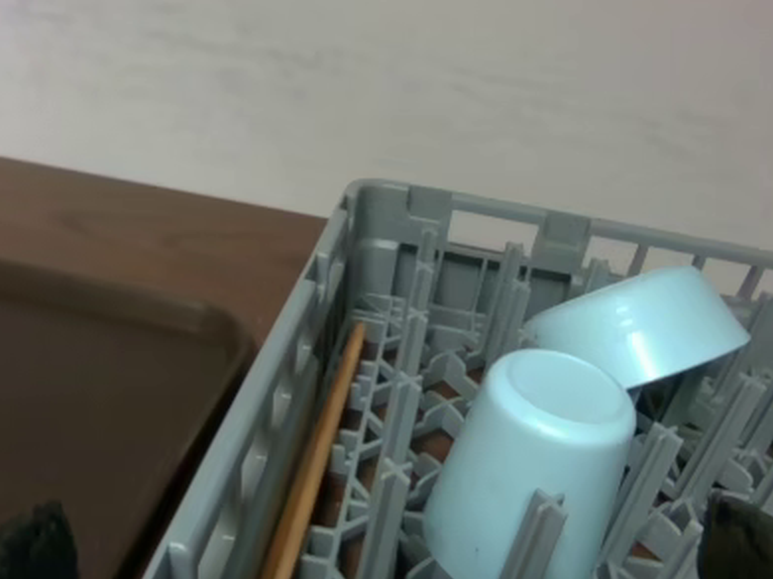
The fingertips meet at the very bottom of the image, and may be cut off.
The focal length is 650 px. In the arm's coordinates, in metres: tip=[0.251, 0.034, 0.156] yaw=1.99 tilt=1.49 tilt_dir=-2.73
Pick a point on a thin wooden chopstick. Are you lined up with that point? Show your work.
Thin wooden chopstick: pixel (288, 538)
Going straight down, the gripper lands: below the picture
Offset right in the picture ≈ -0.020 m
Offset up in the picture ≈ 0.126 m
Picture right, in the arm's axes = (cos(yaw), sin(yaw)) = (cos(1.99), sin(1.99)) = (-0.407, 0.913)
Picture up, in the arm's axes = (-sin(yaw), cos(yaw)) = (-0.913, -0.407)
Move = offset right × picture right + offset up × picture up = -0.020 × (-0.407, 0.913) + 0.126 × (-0.913, -0.407) = (-0.107, -0.070) m
New position = tip + move = (0.251, 0.034) + (-0.107, -0.070) = (0.144, -0.036) m
Length of the move = √((-0.107)² + (-0.070)²) = 0.128 m
Lined up (within 0.02 m)? 0.128 ≥ 0.02, so no
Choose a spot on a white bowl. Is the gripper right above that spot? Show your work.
White bowl: pixel (649, 328)
Going straight down, the gripper lands: below the picture
Offset right in the picture ≈ 0.135 m
Offset up in the picture ≈ 0.194 m
Picture right, in the arm's axes = (cos(yaw), sin(yaw)) = (cos(1.99), sin(1.99)) = (-0.407, 0.913)
Picture up, in the arm's axes = (-sin(yaw), cos(yaw)) = (-0.913, -0.407)
Move = offset right × picture right + offset up × picture up = 0.135 × (-0.407, 0.913) + 0.194 × (-0.913, -0.407) = (-0.232, 0.044) m
New position = tip + move = (0.251, 0.034) + (-0.232, 0.044) = (0.019, 0.078) m
Length of the move = √((-0.232)² + 0.044²) = 0.236 m
Lined up (within 0.02 m)? 0.236 ≥ 0.02, so no
